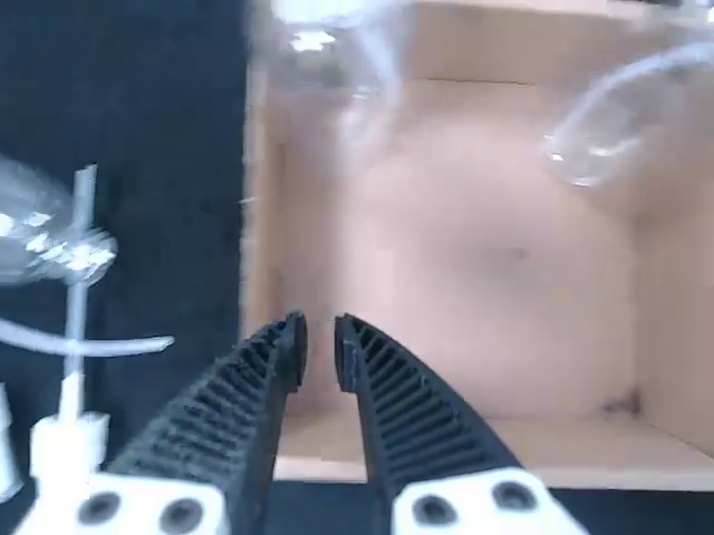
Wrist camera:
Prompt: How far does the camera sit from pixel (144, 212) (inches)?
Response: Approximately 7.9 inches.

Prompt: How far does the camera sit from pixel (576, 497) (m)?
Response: Approximately 0.205 meters.

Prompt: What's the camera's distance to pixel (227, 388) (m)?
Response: Approximately 0.101 meters.

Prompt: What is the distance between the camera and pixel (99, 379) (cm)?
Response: Approximately 20.1 centimeters.

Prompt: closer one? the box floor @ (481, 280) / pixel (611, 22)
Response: Pixel (611, 22).

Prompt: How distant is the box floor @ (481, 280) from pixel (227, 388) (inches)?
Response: Approximately 5.1 inches.

